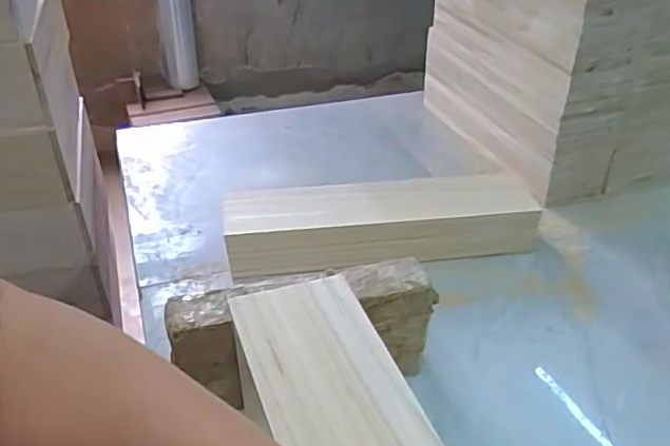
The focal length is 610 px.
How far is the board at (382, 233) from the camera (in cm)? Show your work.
Opposite edges: (223, 237), (540, 207)
Physical size ≈ 35.7 cm
Size in pixels = sqrt((540 - 223)^2 + (237 - 207)^2) = 318 px
Depth = focal length * physical size / size in pixels = 610 * 35.7 / 318 = 68.5 cm
